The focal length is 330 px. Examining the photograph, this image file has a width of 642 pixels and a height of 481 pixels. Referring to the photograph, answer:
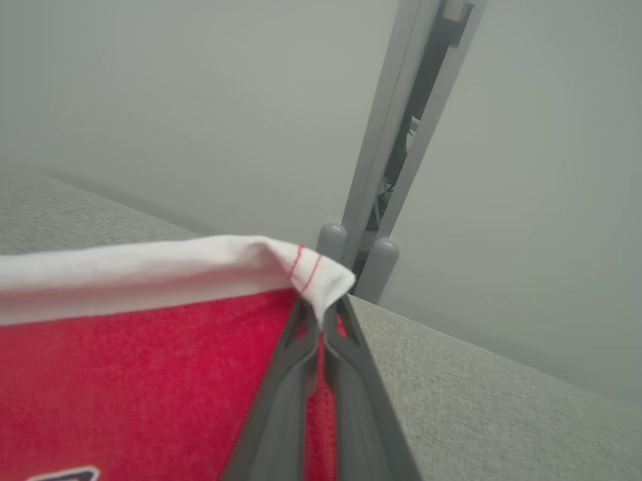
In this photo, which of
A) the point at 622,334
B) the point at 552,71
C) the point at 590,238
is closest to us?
the point at 552,71

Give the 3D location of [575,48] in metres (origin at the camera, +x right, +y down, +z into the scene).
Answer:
(0.215, -0.163, 0.284)

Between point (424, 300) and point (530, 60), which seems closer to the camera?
point (530, 60)

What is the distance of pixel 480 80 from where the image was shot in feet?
1.004

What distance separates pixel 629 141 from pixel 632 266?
0.137 meters

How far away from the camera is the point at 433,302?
1.356 ft

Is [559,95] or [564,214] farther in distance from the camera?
[564,214]

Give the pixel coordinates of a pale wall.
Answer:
(90, 100)

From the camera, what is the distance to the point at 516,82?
310 mm

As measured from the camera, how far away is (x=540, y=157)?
32.9 cm

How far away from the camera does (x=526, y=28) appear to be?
29.0cm

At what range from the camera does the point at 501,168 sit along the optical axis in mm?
332

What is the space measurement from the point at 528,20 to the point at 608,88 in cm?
9.1

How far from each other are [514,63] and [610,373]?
40.6 centimetres

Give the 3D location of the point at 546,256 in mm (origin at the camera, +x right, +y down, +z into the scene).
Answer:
(255, 18, 372)

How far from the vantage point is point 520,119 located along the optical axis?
31.8cm

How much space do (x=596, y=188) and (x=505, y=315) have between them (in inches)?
6.79

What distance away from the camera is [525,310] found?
1.330ft
